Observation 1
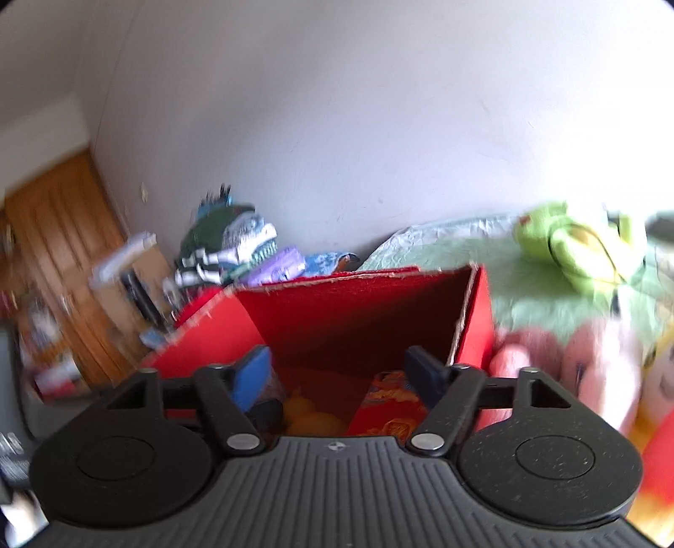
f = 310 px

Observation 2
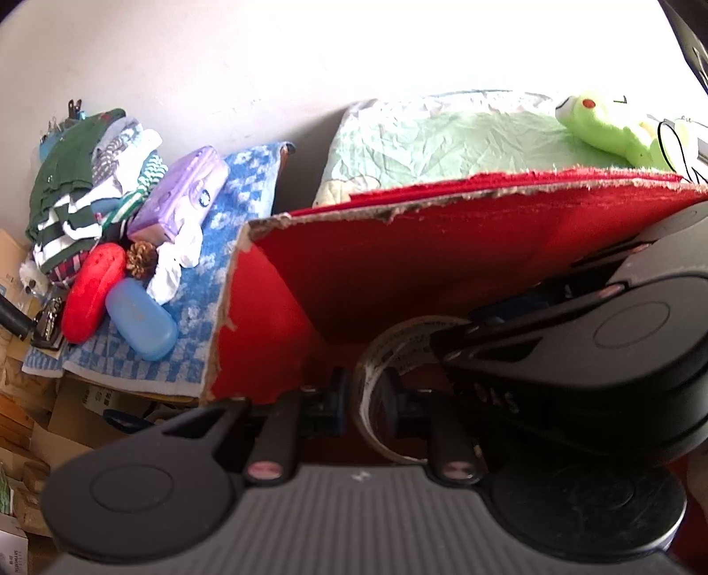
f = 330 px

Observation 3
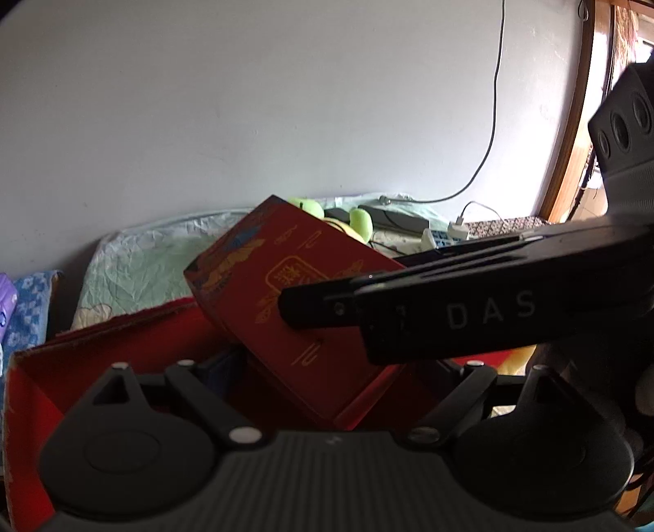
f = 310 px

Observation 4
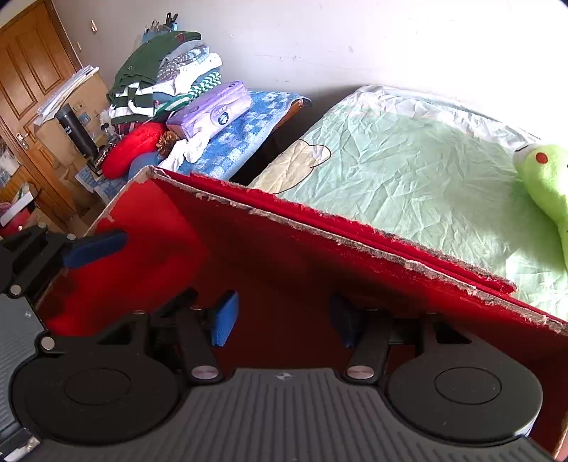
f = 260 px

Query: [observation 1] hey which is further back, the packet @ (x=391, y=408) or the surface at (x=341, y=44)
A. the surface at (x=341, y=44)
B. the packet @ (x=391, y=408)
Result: A
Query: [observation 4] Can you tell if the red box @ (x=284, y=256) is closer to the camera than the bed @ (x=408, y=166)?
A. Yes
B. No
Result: A
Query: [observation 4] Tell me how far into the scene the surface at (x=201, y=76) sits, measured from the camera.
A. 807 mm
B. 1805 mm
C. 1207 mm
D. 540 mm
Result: D
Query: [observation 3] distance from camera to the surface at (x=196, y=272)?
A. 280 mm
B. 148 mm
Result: B
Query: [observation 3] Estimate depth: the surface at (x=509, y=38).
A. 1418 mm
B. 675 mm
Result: B
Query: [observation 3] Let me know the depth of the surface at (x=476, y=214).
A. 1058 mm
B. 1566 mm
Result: A
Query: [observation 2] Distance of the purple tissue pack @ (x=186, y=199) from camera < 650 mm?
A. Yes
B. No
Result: A
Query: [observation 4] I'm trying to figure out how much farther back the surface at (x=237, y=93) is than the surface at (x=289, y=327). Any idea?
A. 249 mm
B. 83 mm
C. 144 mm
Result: A
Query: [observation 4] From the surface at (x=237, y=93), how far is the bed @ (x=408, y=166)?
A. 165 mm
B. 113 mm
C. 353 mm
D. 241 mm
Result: C
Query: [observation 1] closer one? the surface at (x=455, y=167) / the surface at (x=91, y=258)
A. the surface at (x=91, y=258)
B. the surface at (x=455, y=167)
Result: B
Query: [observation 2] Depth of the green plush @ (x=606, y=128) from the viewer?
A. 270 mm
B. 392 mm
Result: A
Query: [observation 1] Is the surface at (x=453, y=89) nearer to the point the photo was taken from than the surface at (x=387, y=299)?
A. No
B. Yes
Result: A
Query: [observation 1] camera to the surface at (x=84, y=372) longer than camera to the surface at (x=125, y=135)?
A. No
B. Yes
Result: B
